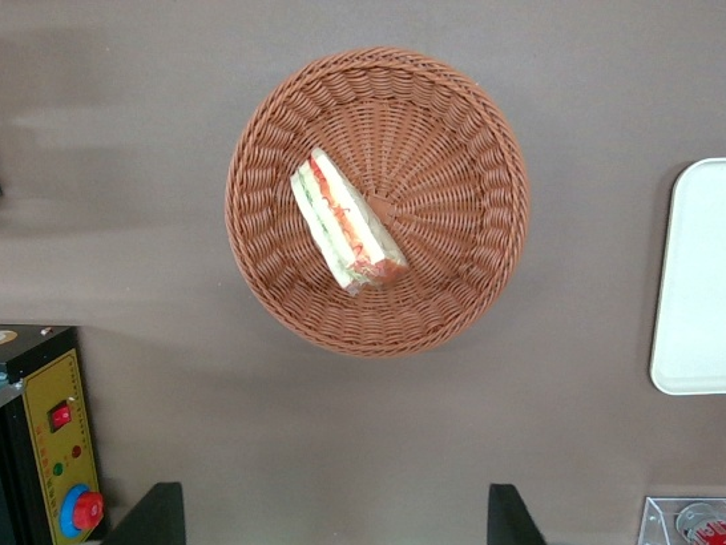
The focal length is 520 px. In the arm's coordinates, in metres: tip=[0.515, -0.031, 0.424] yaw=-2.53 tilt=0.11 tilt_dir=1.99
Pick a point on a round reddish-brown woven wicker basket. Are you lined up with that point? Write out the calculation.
Round reddish-brown woven wicker basket: at (462, 160)
Where the gripper would land: (372, 270)
Error right in the image ≈ 0.093 m
Error up in the image ≈ 0.115 m
Image right, in the arm's axes = (cos(yaw), sin(yaw)) = (cos(-2.53), sin(-2.53)) = (-0.819, -0.574)
Image up, in the arm's axes = (-sin(yaw), cos(yaw)) = (0.574, -0.819)
Move = error right × image right + error up × image up = 0.093 × (-0.819, -0.574) + 0.115 × (0.574, -0.819) = (-0.010, -0.148) m
Goal = tip + move = (0.515, -0.031) + (-0.010, -0.148) = (0.505, -0.179) m
Length of the move = √((-0.010)² + (-0.148)²) = 0.148 m
Lined up (within 0.02 m)? 0.148 ≥ 0.02, so no
